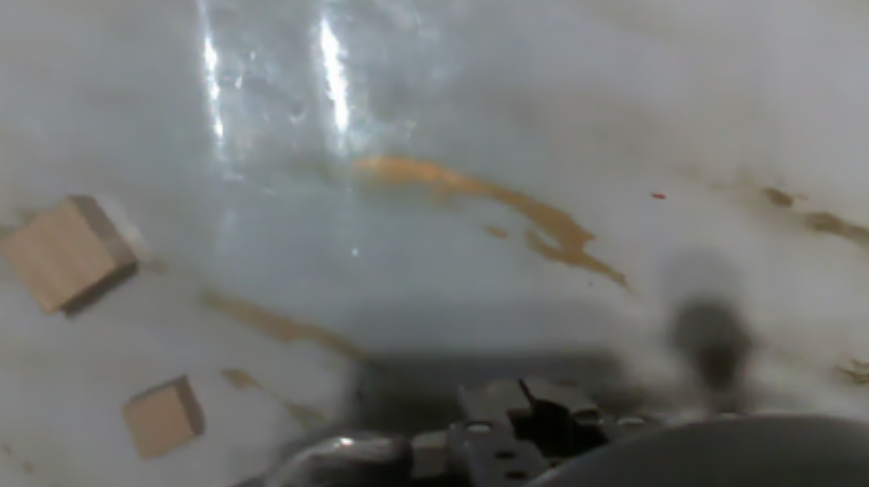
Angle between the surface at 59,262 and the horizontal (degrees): 3 deg
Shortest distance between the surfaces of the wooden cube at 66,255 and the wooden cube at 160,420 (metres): 0.040 metres
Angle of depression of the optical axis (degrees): 84 deg
